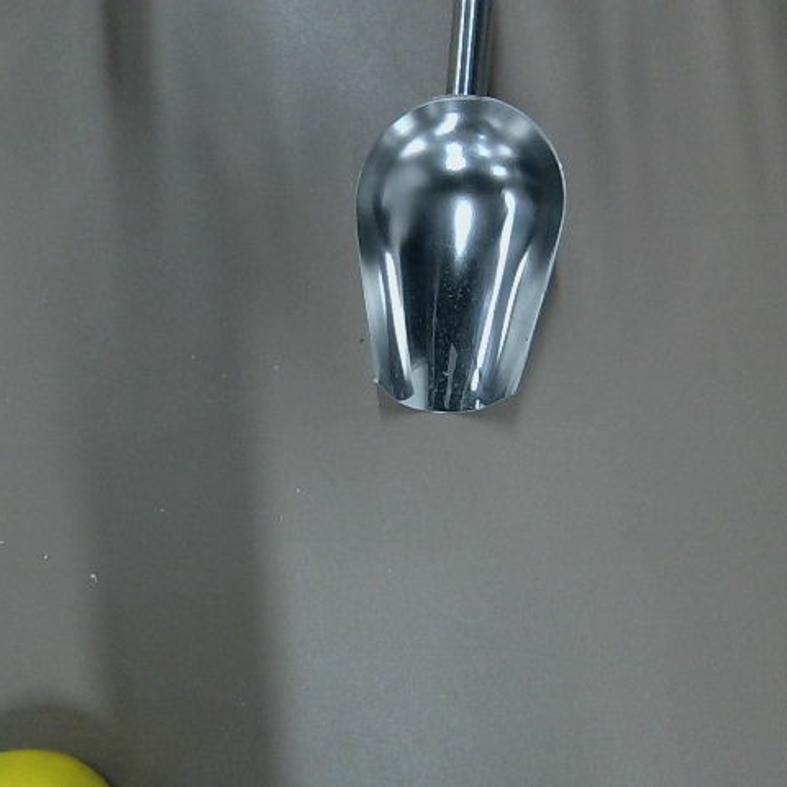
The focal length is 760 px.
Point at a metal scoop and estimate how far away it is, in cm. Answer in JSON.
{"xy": [458, 209], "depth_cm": 34.9}
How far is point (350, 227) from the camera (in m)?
0.386
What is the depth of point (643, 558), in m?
0.378
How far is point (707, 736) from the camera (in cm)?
37.6
